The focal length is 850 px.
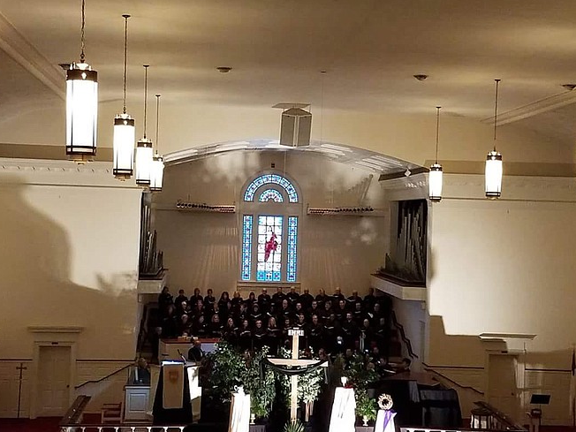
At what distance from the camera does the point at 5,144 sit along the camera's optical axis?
747 inches

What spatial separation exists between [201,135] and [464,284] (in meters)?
7.11

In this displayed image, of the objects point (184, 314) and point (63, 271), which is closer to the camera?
point (63, 271)

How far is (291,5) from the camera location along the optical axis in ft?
30.2

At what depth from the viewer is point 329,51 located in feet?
39.0

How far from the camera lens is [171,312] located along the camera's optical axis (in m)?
23.6

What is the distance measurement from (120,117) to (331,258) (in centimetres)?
1795

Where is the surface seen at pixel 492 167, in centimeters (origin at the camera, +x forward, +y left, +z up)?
(1374, -331, 79)

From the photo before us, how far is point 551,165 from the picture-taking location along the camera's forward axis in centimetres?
2011

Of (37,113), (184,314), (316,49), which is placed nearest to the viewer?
(316,49)

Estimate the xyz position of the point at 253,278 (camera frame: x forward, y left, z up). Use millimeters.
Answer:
(26986, 1104, -1984)

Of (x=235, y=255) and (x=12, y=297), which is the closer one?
(x=12, y=297)

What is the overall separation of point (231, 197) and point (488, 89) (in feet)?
43.1

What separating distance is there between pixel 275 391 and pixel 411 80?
6.22m

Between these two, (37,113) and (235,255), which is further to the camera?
(235,255)

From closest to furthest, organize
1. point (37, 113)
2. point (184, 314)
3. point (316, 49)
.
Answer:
1. point (316, 49)
2. point (37, 113)
3. point (184, 314)

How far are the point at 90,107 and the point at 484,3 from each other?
4384 mm

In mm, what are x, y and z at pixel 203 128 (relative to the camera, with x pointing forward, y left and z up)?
(19591, 1942, 2014)

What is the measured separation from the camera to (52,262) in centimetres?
1923

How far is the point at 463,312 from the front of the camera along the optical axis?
20.1 meters

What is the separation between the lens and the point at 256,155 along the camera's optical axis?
1055 inches

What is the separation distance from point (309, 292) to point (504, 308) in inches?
320

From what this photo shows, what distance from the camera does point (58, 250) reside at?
19236 millimetres
